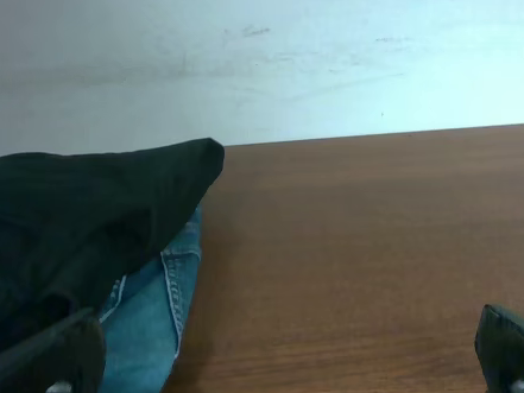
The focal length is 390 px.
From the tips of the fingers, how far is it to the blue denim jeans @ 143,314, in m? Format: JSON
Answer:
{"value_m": 0.221}
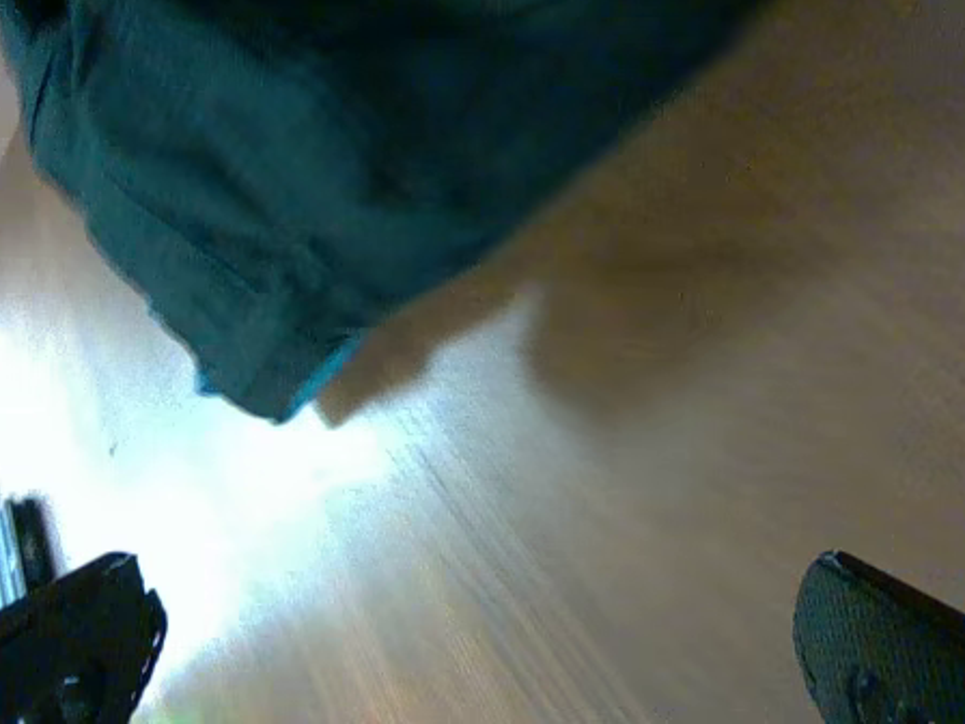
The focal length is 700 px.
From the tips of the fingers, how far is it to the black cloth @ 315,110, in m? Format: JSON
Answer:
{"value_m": 0.154}
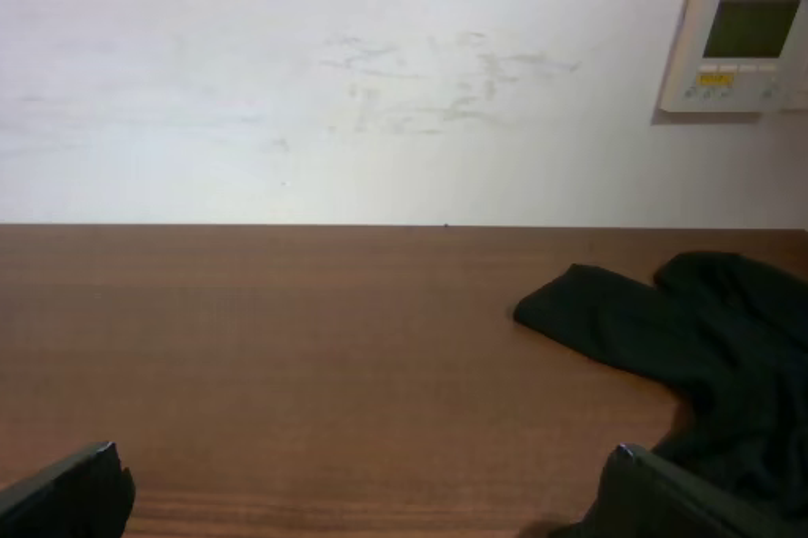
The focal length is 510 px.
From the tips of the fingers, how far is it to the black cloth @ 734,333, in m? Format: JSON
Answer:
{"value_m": 0.431}
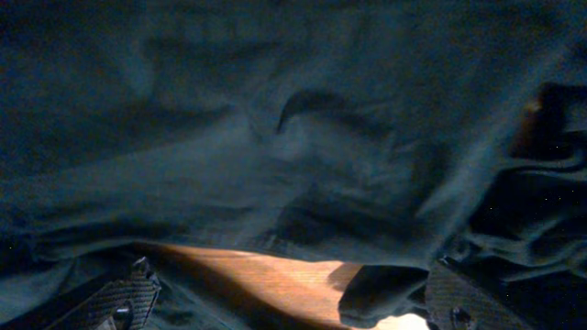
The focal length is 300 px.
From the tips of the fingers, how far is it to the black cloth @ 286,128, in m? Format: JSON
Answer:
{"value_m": 0.145}
